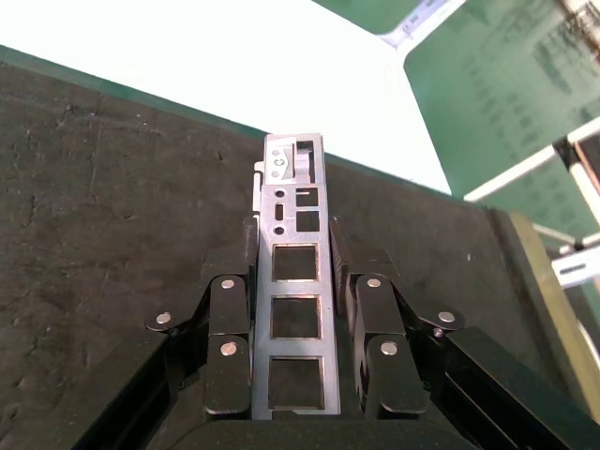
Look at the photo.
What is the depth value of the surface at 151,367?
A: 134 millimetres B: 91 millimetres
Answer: B
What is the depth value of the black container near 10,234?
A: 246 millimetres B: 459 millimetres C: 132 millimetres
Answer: C
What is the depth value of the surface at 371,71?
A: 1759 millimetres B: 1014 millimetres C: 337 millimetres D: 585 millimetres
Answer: D
